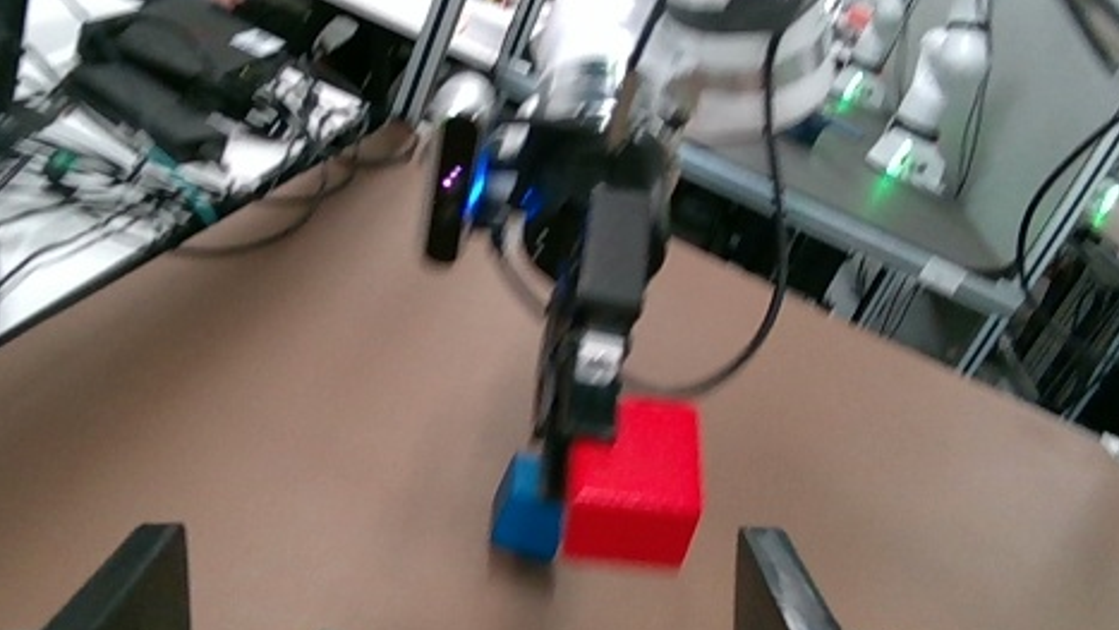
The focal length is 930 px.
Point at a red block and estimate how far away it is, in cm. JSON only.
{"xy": [638, 485], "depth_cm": 44.8}
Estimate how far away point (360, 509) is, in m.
0.663
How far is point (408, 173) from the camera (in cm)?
124.8
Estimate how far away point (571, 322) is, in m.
0.482
